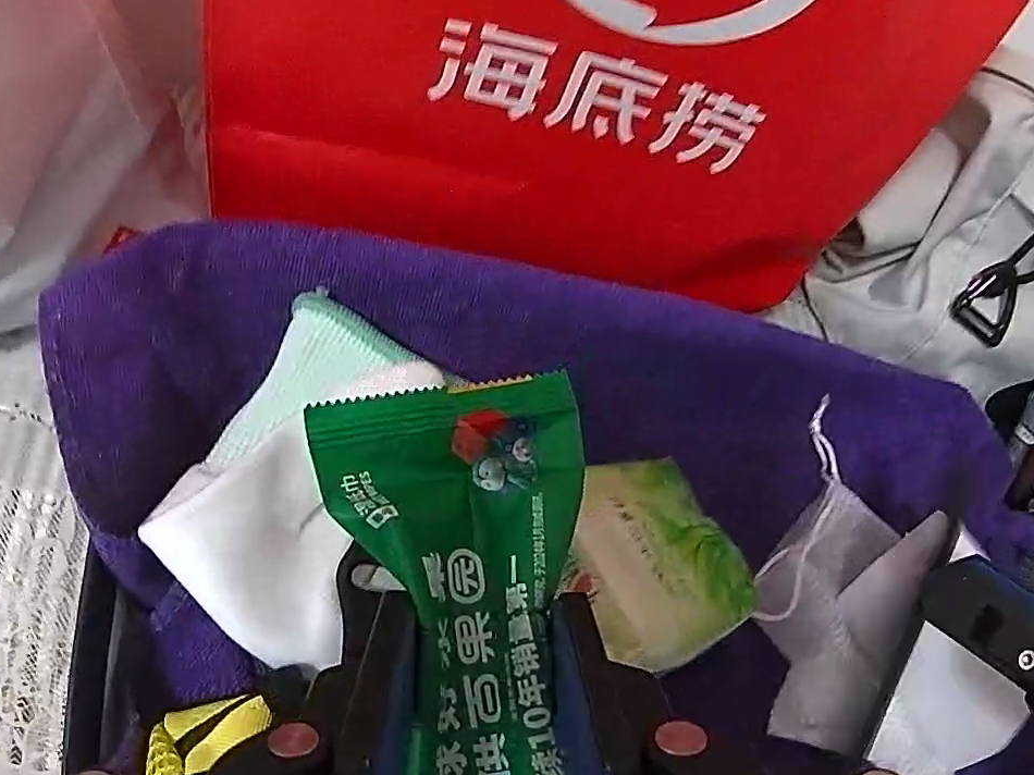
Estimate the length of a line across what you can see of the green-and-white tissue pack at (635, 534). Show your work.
Physical size ≈ 5.6 cm
Edges: (596, 464), (702, 652)
Apparent size = √((702 − 596)² + (652 − 464)²) = 216 px
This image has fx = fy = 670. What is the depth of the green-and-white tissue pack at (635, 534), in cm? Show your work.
Depth = focal length × physical size ÷ apparent size = 670 × 5.6 ÷ 216 = 17.4 cm
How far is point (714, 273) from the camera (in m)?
0.23
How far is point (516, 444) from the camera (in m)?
0.13
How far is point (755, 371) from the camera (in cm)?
22.9
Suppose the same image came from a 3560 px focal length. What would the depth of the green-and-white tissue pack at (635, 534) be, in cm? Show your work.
Depth = focal length × physical size ÷ apparent size = 3560 × 5.6 ÷ 216 = 92.3 cm
